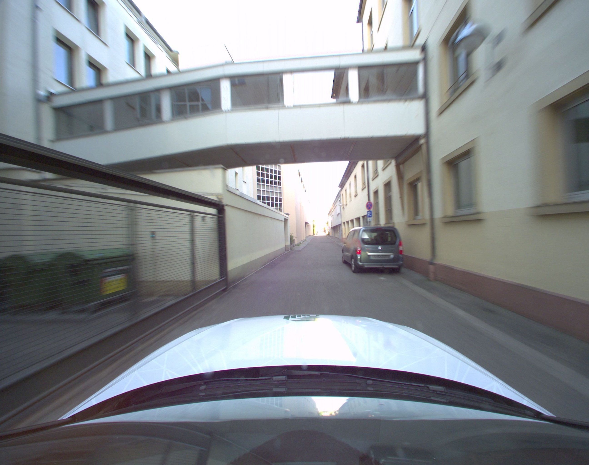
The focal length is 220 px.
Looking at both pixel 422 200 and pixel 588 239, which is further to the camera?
pixel 422 200

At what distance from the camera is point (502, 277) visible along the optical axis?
13.9ft

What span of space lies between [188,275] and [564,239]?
740 centimetres

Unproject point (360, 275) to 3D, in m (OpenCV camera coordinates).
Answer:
(2.15, 1.54, 7.70)

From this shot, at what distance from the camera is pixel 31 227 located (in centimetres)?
678

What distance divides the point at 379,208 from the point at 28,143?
1279cm

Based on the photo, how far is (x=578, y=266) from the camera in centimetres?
299

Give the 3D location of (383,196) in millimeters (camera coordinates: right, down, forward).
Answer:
(4557, -1850, 11869)

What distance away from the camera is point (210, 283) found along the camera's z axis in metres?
5.16

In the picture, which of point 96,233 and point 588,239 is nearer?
point 588,239

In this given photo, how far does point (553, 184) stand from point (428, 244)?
3945 mm

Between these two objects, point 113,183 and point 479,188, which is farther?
point 479,188

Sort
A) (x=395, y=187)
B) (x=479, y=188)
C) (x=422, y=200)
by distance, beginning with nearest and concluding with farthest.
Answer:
(x=479, y=188)
(x=422, y=200)
(x=395, y=187)

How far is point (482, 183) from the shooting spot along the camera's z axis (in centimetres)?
465

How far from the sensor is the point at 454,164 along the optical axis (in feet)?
19.4

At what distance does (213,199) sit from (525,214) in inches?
264

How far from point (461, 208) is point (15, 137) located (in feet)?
24.8

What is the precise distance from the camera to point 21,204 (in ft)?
22.1

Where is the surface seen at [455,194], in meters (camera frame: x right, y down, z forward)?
(4.19, -0.96, 5.88)

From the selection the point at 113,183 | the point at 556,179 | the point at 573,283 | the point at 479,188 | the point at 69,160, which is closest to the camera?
the point at 69,160

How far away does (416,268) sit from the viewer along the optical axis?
26.3ft

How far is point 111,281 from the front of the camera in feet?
17.7

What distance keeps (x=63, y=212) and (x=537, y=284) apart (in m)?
11.5
